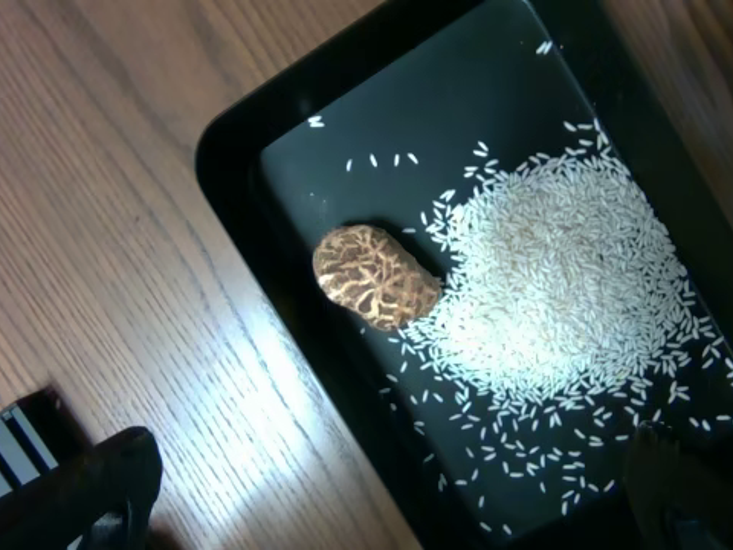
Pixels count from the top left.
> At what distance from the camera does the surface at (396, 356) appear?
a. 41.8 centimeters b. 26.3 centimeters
b. 26.3 centimeters
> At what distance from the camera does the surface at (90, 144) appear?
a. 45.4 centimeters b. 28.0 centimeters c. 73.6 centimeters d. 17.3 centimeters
b. 28.0 centimeters
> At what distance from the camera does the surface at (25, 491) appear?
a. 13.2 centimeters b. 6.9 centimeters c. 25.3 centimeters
b. 6.9 centimeters
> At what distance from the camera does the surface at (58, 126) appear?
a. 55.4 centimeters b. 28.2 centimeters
b. 28.2 centimeters
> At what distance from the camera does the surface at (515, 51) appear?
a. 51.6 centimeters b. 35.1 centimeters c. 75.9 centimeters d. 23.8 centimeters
d. 23.8 centimeters
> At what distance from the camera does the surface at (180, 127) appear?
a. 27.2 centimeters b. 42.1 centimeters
a. 27.2 centimeters
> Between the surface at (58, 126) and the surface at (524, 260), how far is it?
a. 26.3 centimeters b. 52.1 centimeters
a. 26.3 centimeters
